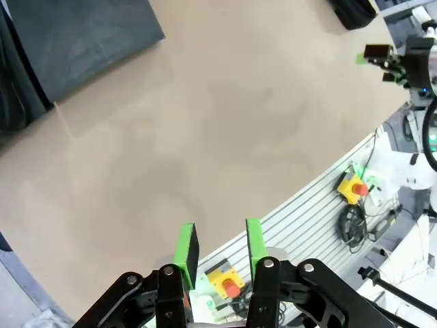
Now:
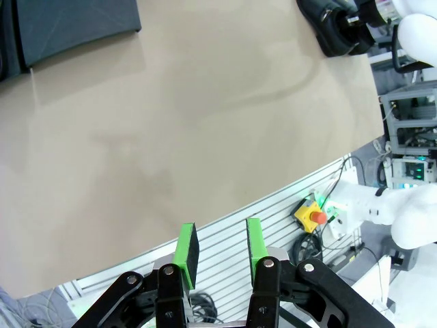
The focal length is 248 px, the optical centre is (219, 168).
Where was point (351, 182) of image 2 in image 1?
[385, 150]
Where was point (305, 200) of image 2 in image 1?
[345, 173]
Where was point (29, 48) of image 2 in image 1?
[49, 83]
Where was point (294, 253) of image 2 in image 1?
[341, 226]
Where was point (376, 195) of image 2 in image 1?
[411, 163]
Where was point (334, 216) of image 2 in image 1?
[373, 185]
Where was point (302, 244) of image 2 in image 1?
[347, 216]
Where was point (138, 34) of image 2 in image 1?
[161, 43]
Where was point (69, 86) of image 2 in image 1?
[101, 111]
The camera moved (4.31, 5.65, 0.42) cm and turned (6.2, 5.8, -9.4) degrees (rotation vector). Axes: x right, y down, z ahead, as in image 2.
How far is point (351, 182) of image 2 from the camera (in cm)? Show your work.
In image 1: (385, 150)
Lens distortion: too large to triangulate
Depth by eye ≈ 85.1 cm
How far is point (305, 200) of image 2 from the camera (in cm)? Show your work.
In image 1: (345, 173)
Lens distortion: too large to triangulate
Depth by eye ≈ 76.7 cm
